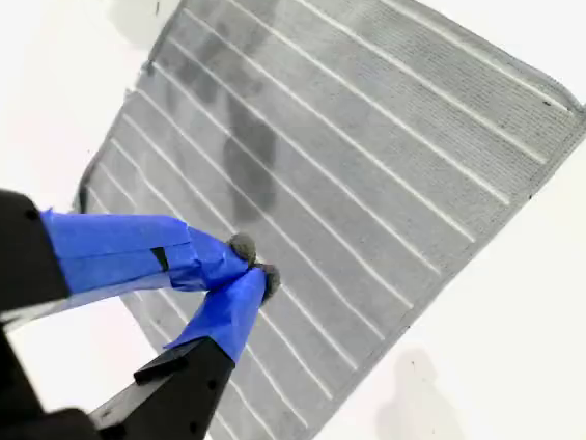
The striped towel at x=372, y=153 appears at a camera distance of 28.4cm.
From the striped towel at x=372, y=153 to the spot at x=99, y=321 it is 24.9cm.
Between the spot at x=408, y=376 and the spot at x=563, y=401, the lens is nearest to the spot at x=563, y=401.
The distance between the lens and the spot at x=99, y=321 is 36.9cm.
The distance of the spot at x=408, y=376 from the spot at x=386, y=428 is about 3.2cm.
Depth-wise, of the spot at x=106, y=2 and the spot at x=386, y=428, the nearer is the spot at x=386, y=428.
Depth comparison of the spot at x=334, y=135 and the spot at x=569, y=221: the farther is the spot at x=334, y=135.
The vector from the spot at x=106, y=2 to the spot at x=569, y=221 has a length of 40.1cm.
